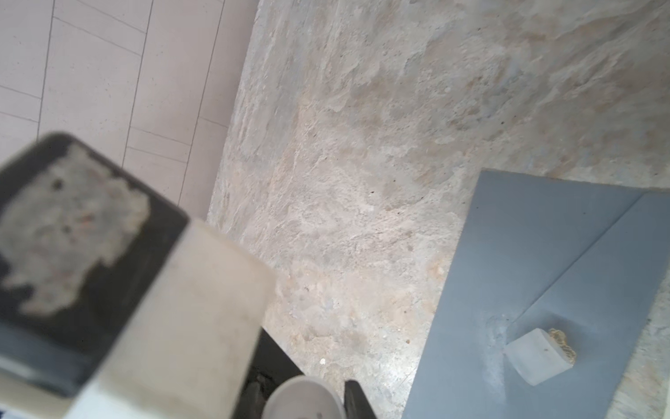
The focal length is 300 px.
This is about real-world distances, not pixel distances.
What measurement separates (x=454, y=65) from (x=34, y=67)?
61.7 cm

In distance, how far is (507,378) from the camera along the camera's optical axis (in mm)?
230

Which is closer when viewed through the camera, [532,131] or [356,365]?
[532,131]

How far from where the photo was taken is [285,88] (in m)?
0.48

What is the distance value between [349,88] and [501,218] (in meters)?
0.23

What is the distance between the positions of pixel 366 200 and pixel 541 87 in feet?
0.55

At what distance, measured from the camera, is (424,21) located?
1.075 ft

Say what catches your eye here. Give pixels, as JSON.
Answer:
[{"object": "blurred black-and-white block", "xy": [69, 265]}]

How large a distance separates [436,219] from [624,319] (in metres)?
0.13

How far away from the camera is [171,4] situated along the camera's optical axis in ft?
1.78

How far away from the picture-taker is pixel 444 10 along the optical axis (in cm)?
31.6

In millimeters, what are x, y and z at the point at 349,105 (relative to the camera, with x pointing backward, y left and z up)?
(-382, -14, 118)

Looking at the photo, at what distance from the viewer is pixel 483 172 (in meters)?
0.27

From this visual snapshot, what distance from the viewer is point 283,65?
0.50 meters

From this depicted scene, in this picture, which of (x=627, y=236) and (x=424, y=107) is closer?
(x=627, y=236)

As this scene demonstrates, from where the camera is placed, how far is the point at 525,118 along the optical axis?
0.25 m

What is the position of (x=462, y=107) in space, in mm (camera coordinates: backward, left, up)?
(-287, -110, 82)

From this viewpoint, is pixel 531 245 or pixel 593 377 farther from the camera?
pixel 531 245
